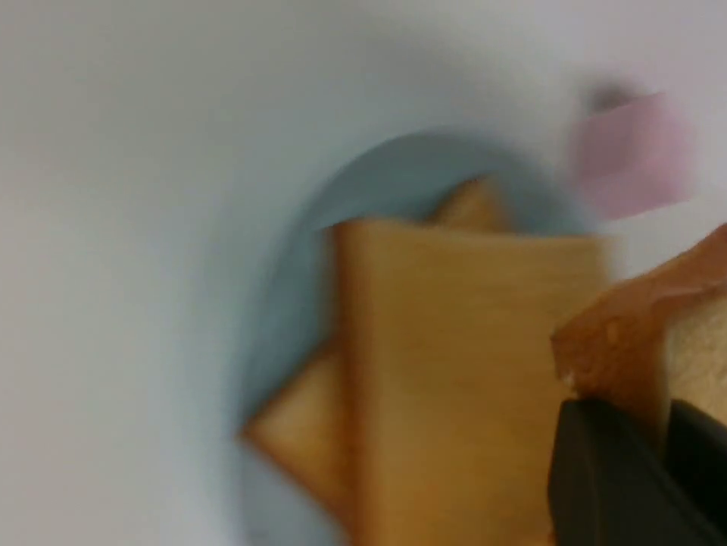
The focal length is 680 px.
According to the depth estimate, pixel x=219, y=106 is 207 mm from the camera.
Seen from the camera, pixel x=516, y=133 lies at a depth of 294 mm.
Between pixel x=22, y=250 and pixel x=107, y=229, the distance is 22 mm.
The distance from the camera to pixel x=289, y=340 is 205 mm.
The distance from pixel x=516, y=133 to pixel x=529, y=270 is 88 mm.
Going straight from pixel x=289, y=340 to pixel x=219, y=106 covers 74 mm.
